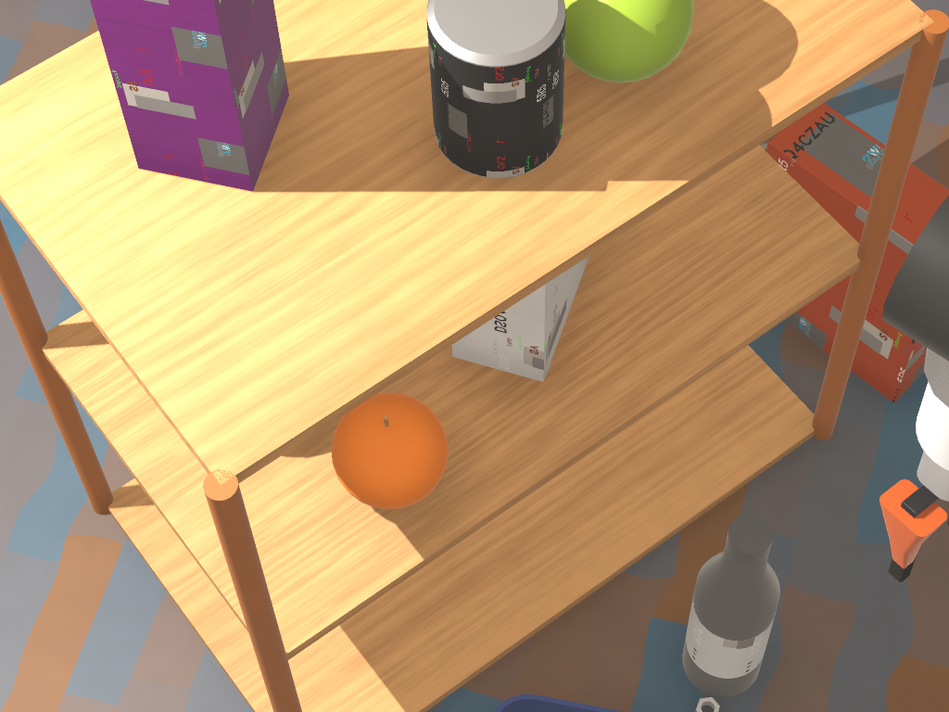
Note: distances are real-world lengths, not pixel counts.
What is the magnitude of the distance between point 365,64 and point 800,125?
469 mm

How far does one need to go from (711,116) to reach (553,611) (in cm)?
52.5

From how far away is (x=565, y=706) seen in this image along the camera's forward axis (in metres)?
1.48

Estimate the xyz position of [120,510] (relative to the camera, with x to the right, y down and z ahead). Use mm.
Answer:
(-284, 124, 1604)

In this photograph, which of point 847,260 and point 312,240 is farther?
point 847,260

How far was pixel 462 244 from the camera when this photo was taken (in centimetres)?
111.6

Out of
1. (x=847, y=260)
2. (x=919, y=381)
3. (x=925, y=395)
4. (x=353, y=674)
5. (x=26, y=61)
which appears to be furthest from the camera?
(x=26, y=61)

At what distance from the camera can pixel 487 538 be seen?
1.58 meters

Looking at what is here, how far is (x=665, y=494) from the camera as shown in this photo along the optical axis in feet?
5.25

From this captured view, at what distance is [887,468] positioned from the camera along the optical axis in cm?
161.9

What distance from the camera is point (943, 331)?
1.07 m

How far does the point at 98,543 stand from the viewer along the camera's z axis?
160.1cm

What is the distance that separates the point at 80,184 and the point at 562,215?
276 millimetres

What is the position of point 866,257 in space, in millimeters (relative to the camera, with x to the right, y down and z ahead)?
(274, -69, 1397)

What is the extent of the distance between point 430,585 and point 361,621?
0.06 meters

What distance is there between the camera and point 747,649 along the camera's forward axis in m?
1.44

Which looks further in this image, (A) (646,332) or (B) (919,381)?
(B) (919,381)

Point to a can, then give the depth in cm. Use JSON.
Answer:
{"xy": [497, 82], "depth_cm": 105.7}
